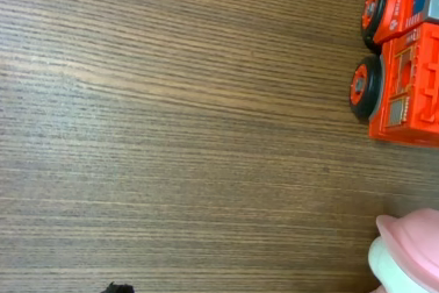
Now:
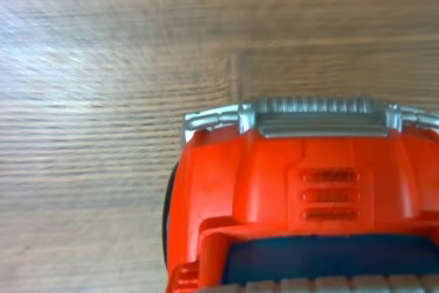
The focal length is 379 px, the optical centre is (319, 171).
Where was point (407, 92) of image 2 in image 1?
out of view
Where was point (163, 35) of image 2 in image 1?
out of view
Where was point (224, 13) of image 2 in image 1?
out of view
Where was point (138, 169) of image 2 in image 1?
[325, 20]
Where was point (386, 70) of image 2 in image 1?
out of view
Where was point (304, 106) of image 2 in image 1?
out of view
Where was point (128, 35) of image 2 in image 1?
out of view
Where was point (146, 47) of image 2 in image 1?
out of view
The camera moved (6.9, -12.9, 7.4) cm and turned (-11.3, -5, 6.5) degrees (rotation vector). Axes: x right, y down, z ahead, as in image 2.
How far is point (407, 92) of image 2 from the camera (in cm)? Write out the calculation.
In image 1: out of view, so can't triangulate
Depth ≈ 13.1 cm
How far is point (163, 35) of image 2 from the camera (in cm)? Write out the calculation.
In image 1: out of view, so can't triangulate
Depth ≈ 11.7 cm
